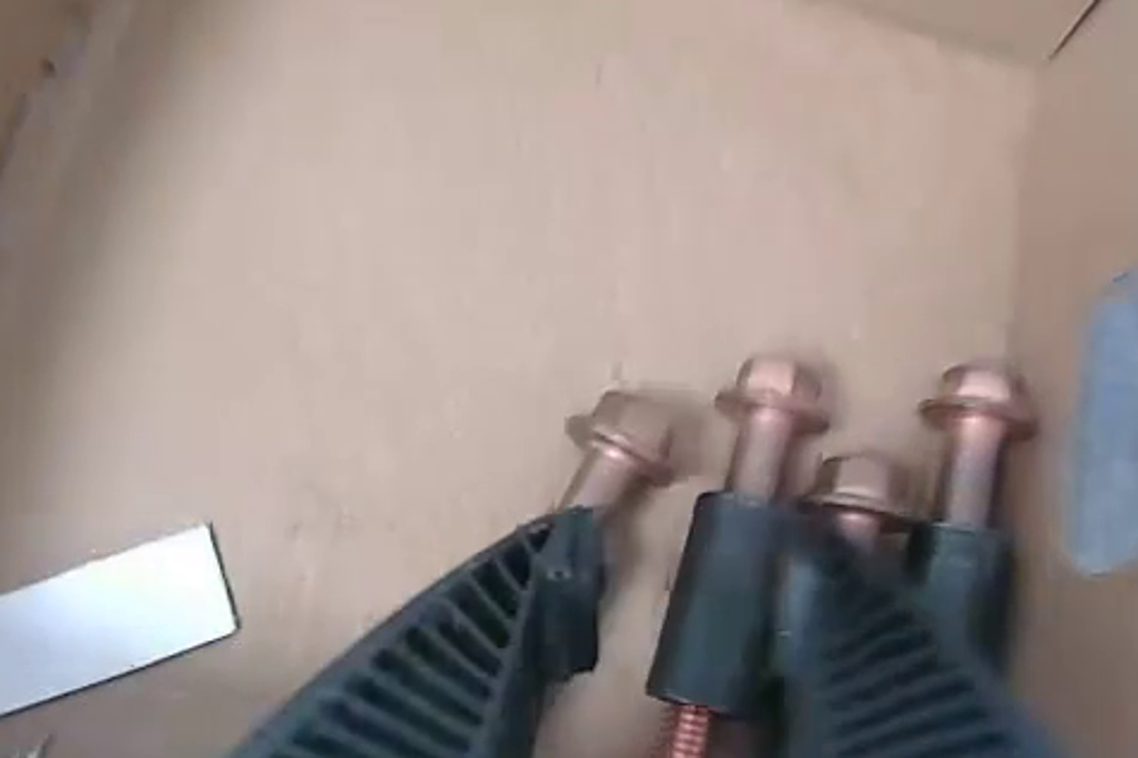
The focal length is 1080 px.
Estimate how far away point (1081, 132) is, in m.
0.201
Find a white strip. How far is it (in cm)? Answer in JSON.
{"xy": [63, 630], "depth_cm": 16.5}
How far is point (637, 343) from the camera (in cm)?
19.6
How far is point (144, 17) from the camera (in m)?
0.194
